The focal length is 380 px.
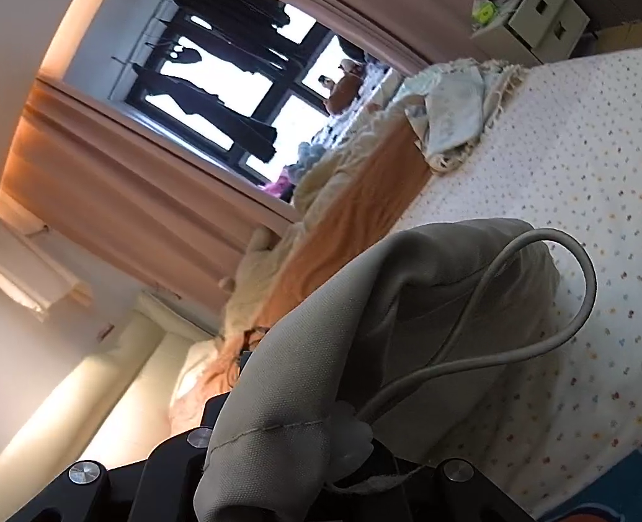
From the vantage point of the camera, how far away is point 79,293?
1.85 m

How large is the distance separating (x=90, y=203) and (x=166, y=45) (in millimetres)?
1212

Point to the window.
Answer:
(248,81)

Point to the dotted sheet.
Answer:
[633,186]

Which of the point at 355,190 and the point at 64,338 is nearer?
the point at 355,190

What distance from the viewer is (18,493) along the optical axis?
826 millimetres

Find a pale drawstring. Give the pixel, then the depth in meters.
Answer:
(564, 298), 0.323 meters

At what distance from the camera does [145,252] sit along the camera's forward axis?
207.1 centimetres

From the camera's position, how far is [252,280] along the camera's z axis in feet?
5.47

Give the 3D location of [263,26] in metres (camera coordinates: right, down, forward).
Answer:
(-0.298, -1.404, 1.962)

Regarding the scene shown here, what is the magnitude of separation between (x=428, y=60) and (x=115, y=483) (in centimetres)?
192.1

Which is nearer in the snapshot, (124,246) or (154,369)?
(154,369)

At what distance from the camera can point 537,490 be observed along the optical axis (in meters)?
0.23

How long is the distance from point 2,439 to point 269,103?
8.871 ft

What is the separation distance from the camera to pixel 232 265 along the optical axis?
6.921 feet

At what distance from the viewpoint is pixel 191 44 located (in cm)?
217.5

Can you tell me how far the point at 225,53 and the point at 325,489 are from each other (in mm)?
2660

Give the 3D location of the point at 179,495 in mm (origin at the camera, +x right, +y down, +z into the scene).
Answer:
(-24, 43, 57)

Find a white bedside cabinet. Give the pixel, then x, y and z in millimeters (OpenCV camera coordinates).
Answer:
[539, 12], at (934, -991, 1127)

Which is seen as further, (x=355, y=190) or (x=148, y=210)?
(x=148, y=210)

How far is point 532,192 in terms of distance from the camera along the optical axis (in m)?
0.52
